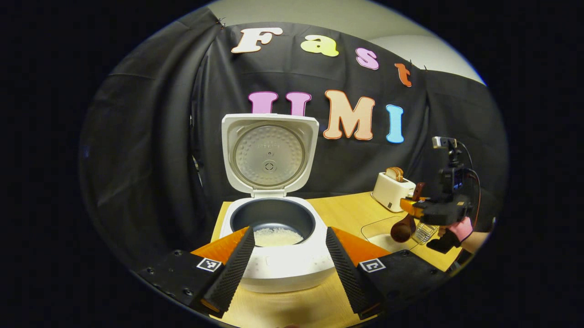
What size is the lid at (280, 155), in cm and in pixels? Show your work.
Real size: about 22.3 cm
Edges: (223, 155), (313, 155)
Size in the image = 313 - 223 = 90 px
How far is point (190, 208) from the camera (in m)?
0.538
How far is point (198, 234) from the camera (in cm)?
56.7
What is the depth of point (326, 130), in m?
0.703
